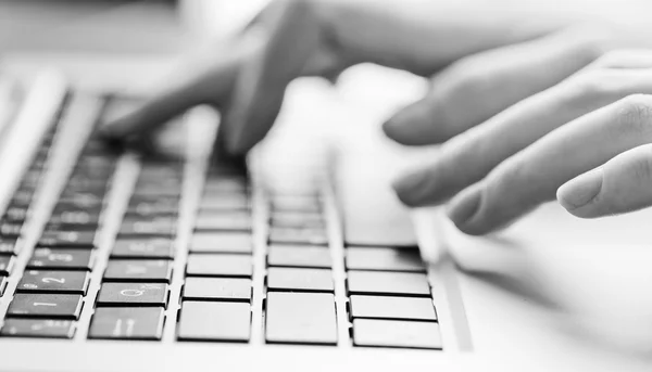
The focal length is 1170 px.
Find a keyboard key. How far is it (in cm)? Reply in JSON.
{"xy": [397, 334], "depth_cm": 22.9}
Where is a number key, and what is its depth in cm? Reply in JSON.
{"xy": [54, 282], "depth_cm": 23.9}
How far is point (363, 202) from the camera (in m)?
0.289
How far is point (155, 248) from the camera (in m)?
0.256
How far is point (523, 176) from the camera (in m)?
0.246
